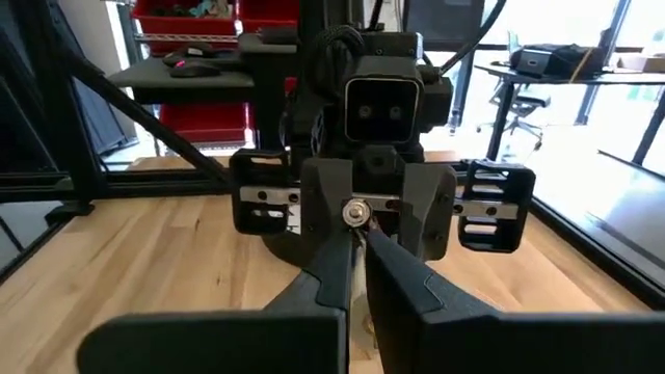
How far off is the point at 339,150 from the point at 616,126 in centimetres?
388.7

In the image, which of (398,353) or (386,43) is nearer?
(398,353)

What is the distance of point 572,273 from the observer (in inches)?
16.29

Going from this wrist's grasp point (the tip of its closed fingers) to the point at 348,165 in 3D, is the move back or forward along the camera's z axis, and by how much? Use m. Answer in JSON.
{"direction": "forward", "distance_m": 0.085}

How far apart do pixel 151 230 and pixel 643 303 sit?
61.2cm

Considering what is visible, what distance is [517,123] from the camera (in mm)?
2841

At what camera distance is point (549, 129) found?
10.602 feet

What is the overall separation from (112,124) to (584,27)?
4193mm

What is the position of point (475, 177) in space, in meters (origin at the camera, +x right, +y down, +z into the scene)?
(0.092, -0.007, 0.216)

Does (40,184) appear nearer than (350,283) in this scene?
No

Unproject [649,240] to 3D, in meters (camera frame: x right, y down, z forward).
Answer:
(1.801, 0.300, 1.897)

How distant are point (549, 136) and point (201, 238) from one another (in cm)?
361.9

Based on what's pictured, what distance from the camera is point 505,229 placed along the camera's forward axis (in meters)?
0.217

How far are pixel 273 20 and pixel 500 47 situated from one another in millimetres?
2273

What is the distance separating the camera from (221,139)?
192.2cm

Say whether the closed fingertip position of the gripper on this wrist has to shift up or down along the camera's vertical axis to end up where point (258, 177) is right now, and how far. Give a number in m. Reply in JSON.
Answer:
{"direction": "up", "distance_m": 0.025}

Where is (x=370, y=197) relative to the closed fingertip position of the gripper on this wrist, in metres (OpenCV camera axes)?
(0.013, -0.012, 0.099)

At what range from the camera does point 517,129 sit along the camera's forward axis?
118.52 inches

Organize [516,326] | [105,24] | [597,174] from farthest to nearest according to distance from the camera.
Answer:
1. [597,174]
2. [105,24]
3. [516,326]

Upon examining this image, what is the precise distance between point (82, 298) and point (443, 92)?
40.5 centimetres

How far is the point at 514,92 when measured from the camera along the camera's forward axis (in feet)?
7.840

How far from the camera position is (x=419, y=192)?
18.0 centimetres

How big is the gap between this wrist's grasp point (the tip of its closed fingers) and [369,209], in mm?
53

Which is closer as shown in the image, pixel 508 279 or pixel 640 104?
pixel 508 279

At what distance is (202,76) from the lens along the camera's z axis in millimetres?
858

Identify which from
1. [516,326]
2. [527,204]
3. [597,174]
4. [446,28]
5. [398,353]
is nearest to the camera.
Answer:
[516,326]

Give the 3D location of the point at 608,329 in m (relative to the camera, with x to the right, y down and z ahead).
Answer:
(0.029, 0.015, 0.036)
